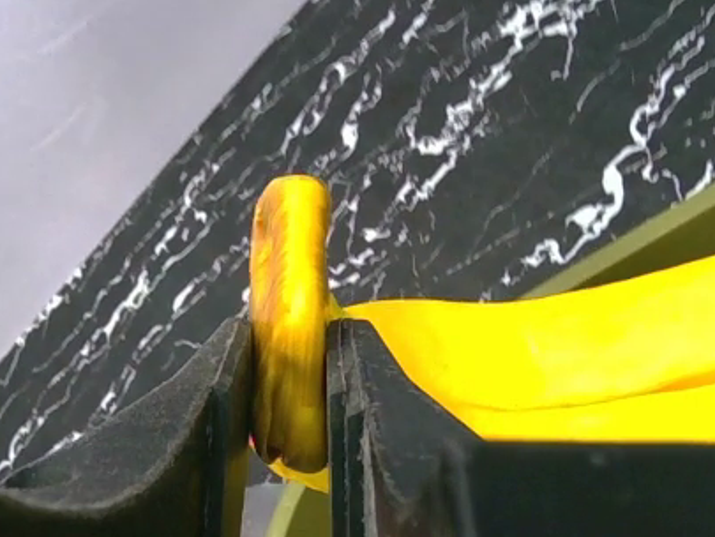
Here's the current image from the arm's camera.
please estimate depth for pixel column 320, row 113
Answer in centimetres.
around 63.8 centimetres
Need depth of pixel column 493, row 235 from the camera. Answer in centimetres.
around 49.1 centimetres
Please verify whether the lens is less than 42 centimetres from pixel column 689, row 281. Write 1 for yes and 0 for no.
1
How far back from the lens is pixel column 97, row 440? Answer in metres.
around 0.085 metres
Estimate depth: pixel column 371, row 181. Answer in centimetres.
around 57.0 centimetres
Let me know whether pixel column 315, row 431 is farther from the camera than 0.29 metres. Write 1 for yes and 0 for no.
0
